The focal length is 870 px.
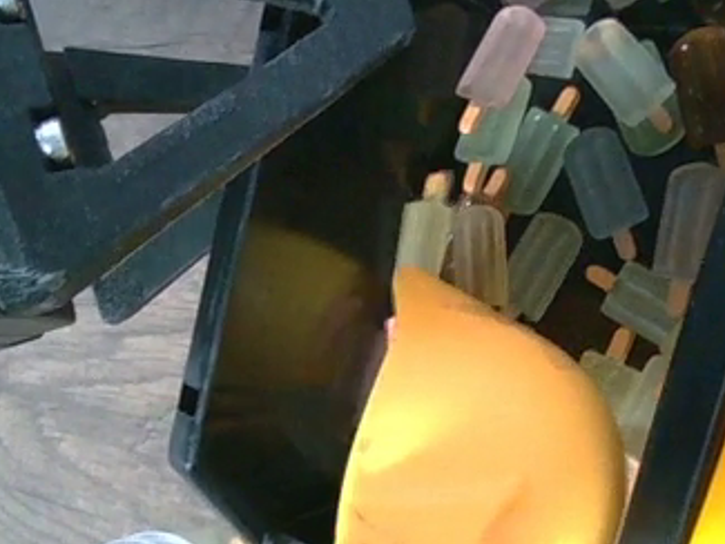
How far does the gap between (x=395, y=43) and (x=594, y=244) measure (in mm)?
97

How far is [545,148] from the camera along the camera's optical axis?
8.96 inches

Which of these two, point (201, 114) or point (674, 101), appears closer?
point (201, 114)

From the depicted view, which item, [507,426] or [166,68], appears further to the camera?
[166,68]

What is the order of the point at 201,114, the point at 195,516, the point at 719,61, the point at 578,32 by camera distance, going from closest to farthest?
the point at 201,114 → the point at 719,61 → the point at 578,32 → the point at 195,516

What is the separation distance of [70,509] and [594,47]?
28.2 cm

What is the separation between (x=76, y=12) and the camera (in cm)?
38.8

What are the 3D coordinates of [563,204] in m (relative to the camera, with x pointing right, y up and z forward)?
(0.053, 0.018, 0.231)

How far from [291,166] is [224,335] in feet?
0.150

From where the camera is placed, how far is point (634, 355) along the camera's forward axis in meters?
0.216

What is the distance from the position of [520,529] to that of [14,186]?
8.8cm

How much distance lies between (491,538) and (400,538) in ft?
0.049

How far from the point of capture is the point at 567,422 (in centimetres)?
14.1

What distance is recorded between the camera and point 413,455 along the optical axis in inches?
5.17

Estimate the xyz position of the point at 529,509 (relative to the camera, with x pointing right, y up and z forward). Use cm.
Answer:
(2.6, -3.7, 13.1)

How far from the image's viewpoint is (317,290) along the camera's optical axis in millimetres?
235

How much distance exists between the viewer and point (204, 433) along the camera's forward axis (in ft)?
0.731

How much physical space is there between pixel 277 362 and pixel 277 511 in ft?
0.134

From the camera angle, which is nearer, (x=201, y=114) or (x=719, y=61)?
(x=201, y=114)

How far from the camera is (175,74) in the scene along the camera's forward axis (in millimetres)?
211

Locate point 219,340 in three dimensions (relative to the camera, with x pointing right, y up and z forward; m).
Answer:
(-0.036, -0.017, 0.220)

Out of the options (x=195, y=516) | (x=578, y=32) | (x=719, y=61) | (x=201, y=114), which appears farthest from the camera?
(x=195, y=516)

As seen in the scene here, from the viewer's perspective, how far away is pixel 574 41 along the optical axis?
225mm
